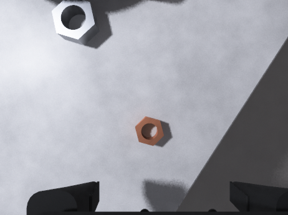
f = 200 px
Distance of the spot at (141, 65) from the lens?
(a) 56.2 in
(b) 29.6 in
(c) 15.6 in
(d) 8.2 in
d
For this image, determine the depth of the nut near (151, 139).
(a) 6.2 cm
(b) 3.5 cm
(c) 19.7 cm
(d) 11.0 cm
c
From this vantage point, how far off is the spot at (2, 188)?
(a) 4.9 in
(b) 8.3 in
b
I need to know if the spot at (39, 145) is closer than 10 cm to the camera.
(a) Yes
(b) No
b
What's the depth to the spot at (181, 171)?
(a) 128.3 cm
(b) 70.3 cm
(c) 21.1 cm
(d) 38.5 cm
c
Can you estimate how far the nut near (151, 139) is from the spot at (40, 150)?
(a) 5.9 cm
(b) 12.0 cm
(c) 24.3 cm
b
